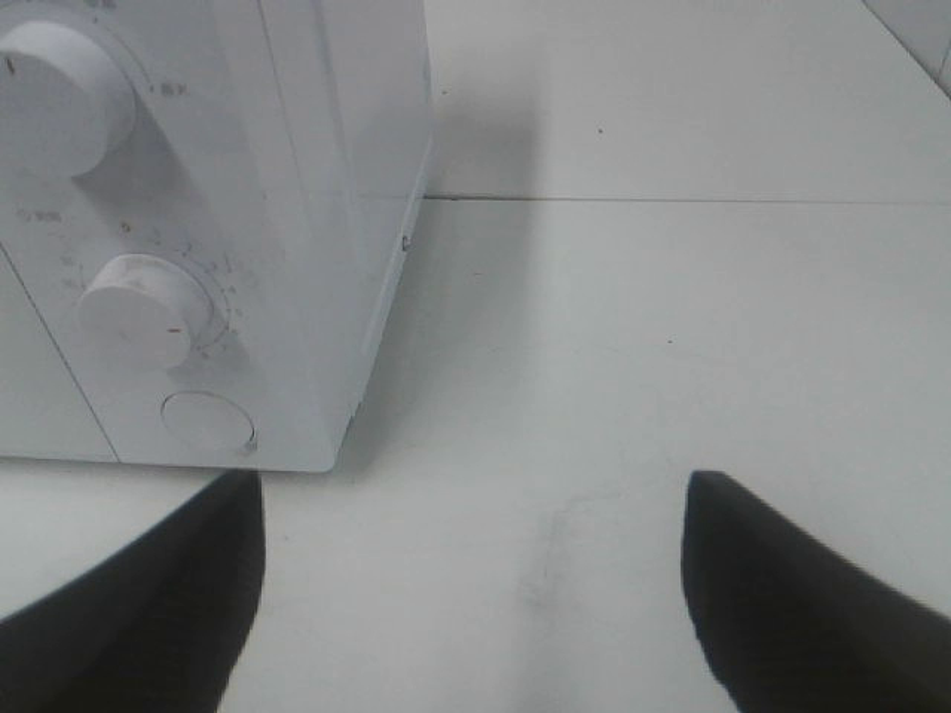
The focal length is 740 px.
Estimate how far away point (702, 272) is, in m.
0.42
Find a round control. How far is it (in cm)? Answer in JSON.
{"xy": [146, 311], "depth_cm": 23.4}
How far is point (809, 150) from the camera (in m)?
0.53
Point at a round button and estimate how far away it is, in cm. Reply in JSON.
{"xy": [205, 422], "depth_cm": 28.9}
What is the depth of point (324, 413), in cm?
28.6
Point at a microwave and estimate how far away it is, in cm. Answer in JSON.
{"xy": [216, 159], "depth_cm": 21.5}
